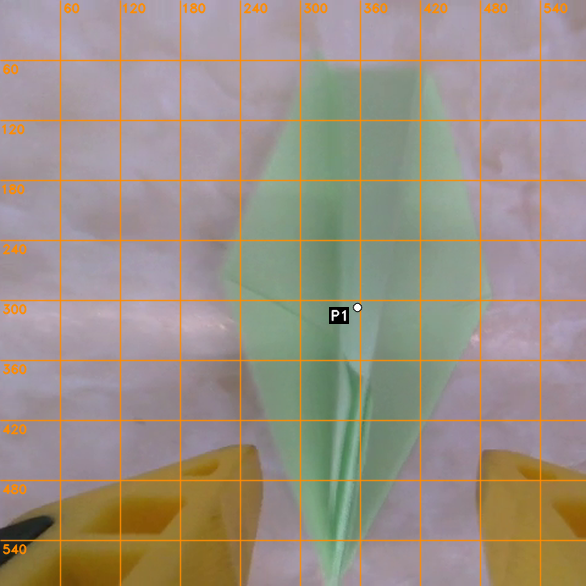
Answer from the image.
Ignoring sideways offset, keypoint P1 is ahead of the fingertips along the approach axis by 11 centimeters.
